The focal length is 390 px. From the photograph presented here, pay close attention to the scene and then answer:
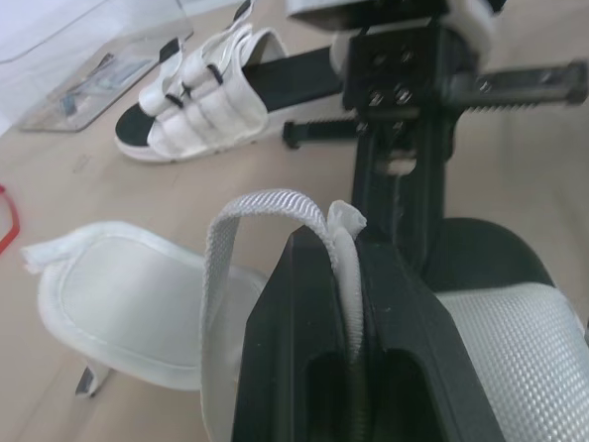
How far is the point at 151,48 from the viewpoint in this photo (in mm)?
549

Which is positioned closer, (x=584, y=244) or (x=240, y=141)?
(x=584, y=244)

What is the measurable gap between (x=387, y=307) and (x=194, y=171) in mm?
288

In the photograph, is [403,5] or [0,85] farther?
[0,85]

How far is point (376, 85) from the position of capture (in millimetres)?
135

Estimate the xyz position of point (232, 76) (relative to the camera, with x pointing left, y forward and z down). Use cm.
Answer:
(4.4, 27.7, -10.2)

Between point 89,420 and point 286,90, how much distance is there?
238mm

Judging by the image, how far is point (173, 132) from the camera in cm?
30.4

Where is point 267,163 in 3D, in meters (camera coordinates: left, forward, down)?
(0.021, 0.297, -0.044)

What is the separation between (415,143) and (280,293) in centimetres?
9.8

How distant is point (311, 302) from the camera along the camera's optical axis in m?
0.063

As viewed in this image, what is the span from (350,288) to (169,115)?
271 mm

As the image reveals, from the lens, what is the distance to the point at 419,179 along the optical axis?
0.138 metres

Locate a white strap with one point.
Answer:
(269, 202)

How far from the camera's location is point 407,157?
0.146 metres

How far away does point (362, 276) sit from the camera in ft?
0.224

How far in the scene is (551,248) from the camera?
17.1 cm

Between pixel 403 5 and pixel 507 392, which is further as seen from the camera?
pixel 403 5
